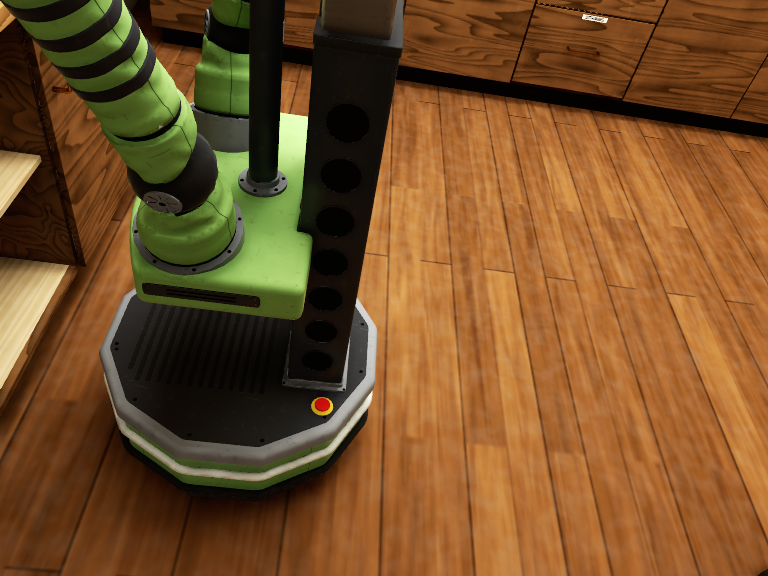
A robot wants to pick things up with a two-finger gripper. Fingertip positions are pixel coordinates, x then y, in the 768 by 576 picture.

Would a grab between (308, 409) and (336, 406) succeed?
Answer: Yes

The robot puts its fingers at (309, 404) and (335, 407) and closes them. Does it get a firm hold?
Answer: Yes

